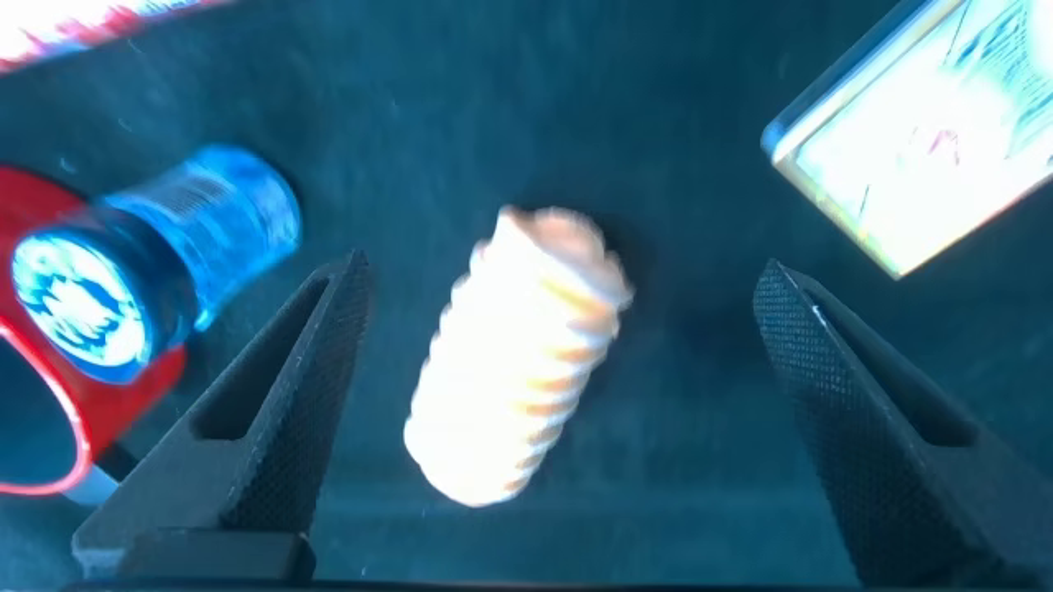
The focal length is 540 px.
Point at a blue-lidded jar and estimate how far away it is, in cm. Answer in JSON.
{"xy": [129, 272], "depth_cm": 14.7}
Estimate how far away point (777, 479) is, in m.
0.241
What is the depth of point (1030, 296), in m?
0.174
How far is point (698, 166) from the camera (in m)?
0.175
